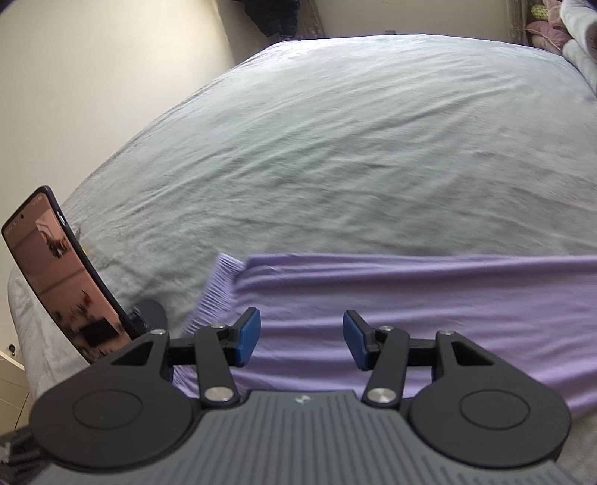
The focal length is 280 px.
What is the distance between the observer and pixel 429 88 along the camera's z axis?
0.461 metres

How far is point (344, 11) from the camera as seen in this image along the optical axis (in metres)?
1.700

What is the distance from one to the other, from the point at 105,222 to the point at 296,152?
417 millimetres

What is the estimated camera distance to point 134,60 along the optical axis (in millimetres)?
1165

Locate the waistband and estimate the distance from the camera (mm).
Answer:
(216, 291), 253 mm

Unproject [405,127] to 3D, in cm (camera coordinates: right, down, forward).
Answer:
(16.1, -18.4, 37.5)

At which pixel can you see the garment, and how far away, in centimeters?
(429, 302), 19.9 centimeters

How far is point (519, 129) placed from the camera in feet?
1.009

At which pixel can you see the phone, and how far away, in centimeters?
(63, 276), 17.1 centimeters

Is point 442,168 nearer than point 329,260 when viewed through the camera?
No

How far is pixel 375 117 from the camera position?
0.416m

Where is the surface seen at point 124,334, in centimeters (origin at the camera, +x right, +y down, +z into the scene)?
(-15.7, 7.7, 20.4)

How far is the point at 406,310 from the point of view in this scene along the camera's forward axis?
0.661 ft

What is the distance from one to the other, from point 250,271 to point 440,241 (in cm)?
18.2

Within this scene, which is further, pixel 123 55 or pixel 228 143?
pixel 123 55

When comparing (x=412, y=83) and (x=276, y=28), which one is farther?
(x=276, y=28)

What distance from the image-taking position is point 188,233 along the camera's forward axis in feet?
1.130

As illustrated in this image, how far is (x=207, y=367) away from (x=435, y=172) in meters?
0.316

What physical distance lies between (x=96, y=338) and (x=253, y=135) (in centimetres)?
42.8

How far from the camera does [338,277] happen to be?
233 millimetres
